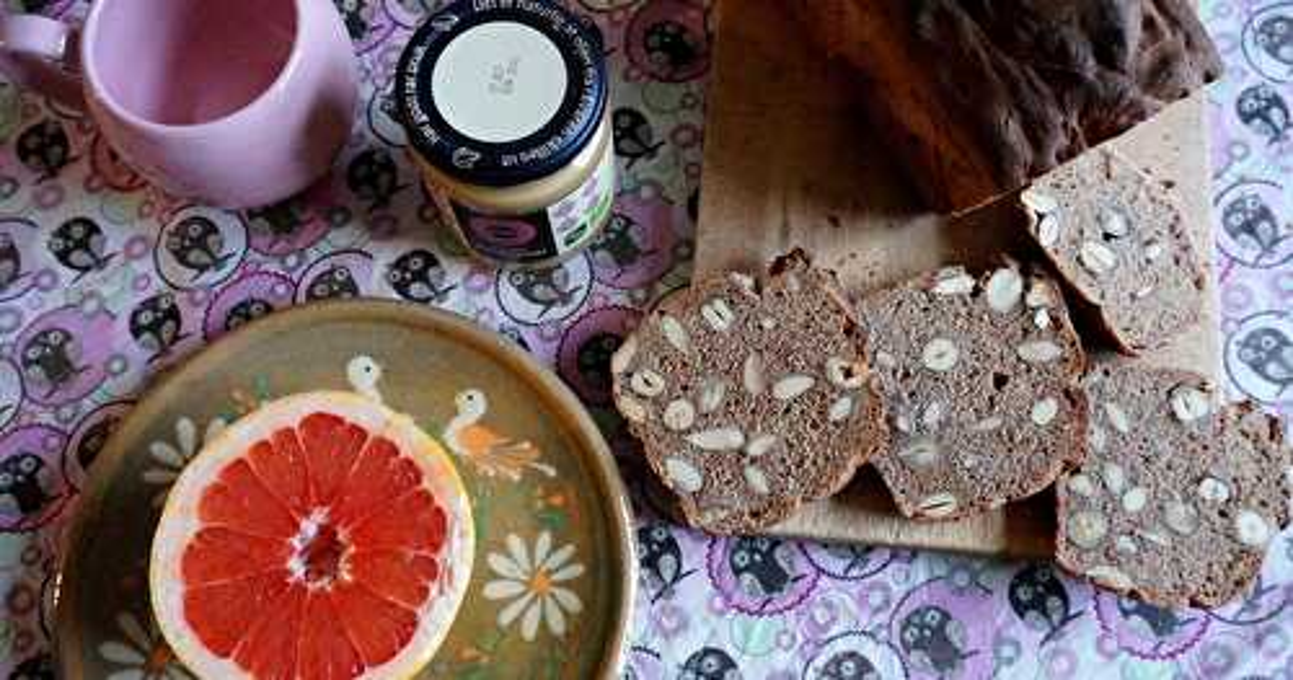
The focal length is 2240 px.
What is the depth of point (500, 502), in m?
0.72
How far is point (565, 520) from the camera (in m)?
0.71
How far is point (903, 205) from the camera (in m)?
0.75
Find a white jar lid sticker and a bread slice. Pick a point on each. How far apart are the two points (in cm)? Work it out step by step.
White jar lid sticker: at (500, 81), depth ~ 68.3 cm
Bread slice: at (751, 394), depth ~ 71.7 cm
Gap across the image ~ 12.4 cm
Depth gap = 71.7 - 68.3 = 3.4 cm
Total distance = sqrt(gap across the image**2 + depth gap**2) = sqrt(12.4**2 + 3.4**2) = 12.9 cm
